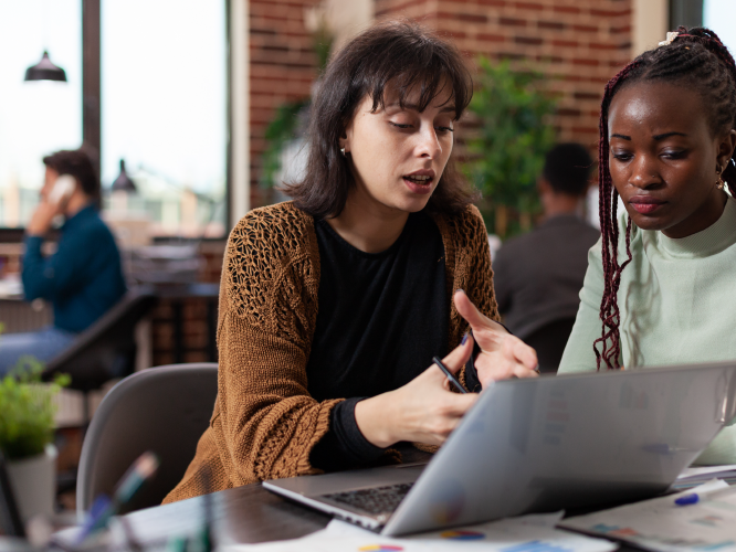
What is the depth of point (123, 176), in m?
4.809
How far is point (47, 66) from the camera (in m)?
4.293
